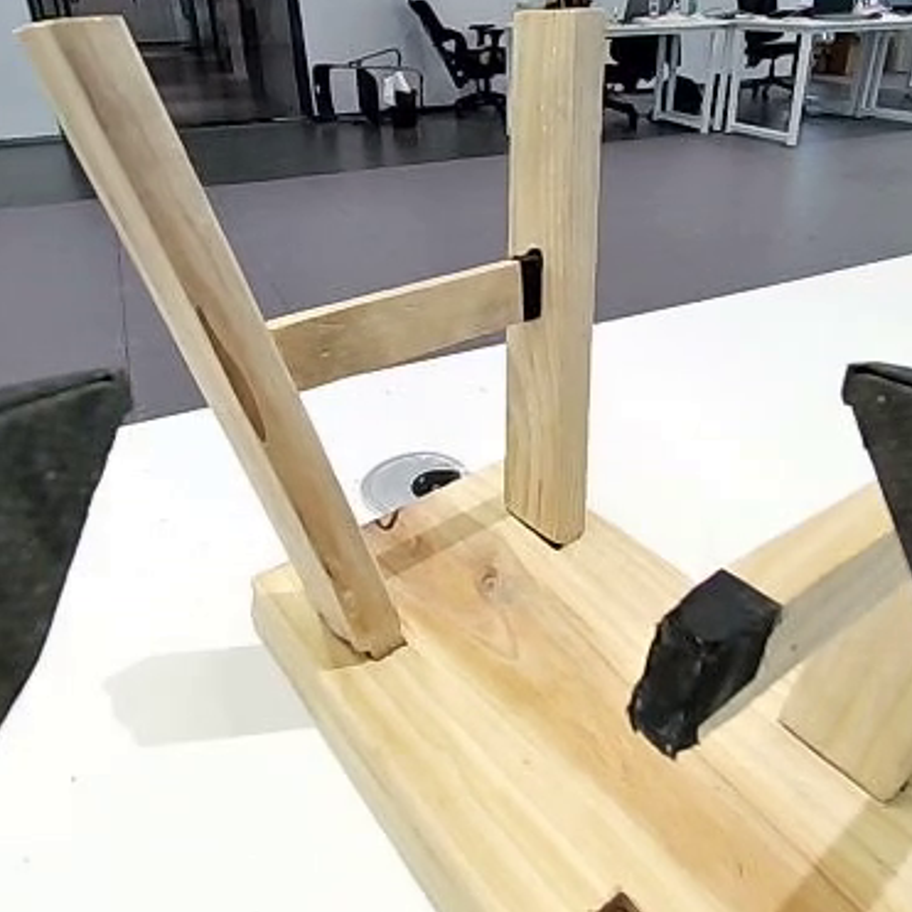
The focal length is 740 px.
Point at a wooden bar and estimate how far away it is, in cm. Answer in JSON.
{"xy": [97, 84], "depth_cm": 18.1}
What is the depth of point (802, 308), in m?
0.64
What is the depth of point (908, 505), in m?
0.08
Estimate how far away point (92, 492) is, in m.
0.09
